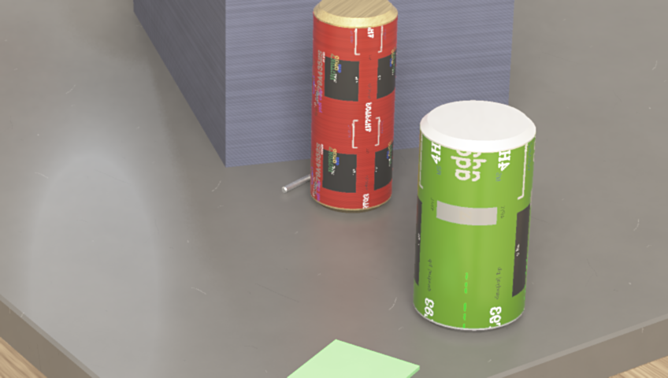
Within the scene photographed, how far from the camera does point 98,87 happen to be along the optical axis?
5.371ft

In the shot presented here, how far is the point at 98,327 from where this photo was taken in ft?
4.312

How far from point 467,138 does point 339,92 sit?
0.556 ft

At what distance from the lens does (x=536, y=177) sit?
1512mm

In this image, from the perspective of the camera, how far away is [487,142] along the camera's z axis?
1.265 metres

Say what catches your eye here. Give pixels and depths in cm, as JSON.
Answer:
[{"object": "can", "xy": [473, 215], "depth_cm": 128.0}]

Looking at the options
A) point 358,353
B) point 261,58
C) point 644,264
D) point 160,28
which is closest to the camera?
point 358,353

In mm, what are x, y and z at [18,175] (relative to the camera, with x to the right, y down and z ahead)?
(-209, -9, 1499)

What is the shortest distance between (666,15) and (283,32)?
426mm

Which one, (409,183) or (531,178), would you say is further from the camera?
(409,183)

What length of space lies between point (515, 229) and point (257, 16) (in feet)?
0.901

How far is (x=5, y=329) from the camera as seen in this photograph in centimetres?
134.9

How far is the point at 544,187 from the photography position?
1.498 metres

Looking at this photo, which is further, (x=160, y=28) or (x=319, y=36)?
(x=160, y=28)

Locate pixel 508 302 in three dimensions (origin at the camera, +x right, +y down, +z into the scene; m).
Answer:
(0.101, 0.065, 1.312)

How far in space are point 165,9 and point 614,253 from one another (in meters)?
0.419

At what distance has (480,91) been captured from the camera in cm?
154.8

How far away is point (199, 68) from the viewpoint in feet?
5.128
